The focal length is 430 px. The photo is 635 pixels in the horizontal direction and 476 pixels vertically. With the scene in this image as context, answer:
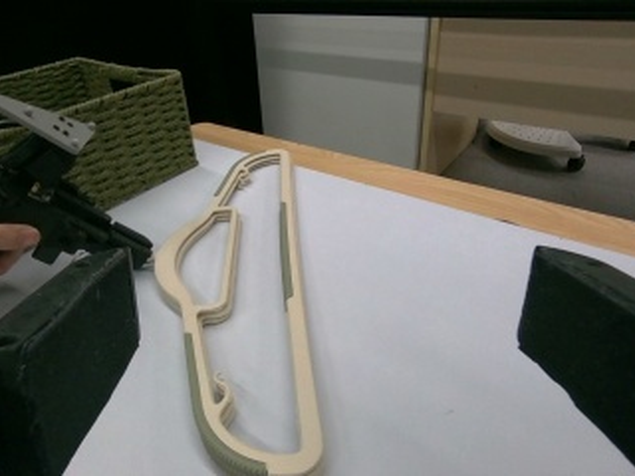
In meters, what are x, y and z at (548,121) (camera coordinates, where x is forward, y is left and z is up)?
(1.330, -0.689, 0.348)

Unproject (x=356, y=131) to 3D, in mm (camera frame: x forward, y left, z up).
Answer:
(1671, -146, 408)

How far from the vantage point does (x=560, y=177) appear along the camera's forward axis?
1.714m

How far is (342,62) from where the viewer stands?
1.554m

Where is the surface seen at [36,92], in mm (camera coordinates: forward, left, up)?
(598, 409, 213)

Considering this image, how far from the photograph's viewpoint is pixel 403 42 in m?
1.415

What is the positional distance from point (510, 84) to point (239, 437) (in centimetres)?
138.0

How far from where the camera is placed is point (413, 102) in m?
1.500

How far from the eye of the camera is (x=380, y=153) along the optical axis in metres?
1.670

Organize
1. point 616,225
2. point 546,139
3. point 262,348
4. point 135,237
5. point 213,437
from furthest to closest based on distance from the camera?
1. point 546,139
2. point 616,225
3. point 135,237
4. point 262,348
5. point 213,437

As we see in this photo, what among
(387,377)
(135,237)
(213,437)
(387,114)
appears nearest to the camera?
(213,437)

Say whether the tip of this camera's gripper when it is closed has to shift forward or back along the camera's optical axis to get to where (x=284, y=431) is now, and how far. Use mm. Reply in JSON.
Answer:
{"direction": "forward", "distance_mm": 143}

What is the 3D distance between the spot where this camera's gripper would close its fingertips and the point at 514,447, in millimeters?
201

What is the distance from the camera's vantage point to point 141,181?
506 millimetres

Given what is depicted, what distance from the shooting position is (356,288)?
35.6 centimetres

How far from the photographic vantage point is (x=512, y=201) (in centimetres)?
49.1

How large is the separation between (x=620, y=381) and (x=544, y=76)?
1429 millimetres

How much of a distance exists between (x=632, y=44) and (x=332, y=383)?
1290 mm

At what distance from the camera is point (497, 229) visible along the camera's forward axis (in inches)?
16.20

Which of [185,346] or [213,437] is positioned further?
[185,346]

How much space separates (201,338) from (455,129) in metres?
1.668

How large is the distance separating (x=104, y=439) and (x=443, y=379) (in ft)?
0.703

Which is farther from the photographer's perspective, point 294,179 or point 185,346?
point 294,179

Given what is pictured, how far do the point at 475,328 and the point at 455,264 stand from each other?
2.86 inches

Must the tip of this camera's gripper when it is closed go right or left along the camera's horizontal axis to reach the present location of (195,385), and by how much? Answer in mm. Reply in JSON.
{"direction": "left", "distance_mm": 81}

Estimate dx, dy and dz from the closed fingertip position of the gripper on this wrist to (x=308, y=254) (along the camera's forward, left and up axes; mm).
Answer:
(282, 10, -9)

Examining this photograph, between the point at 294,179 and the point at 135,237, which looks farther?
the point at 294,179
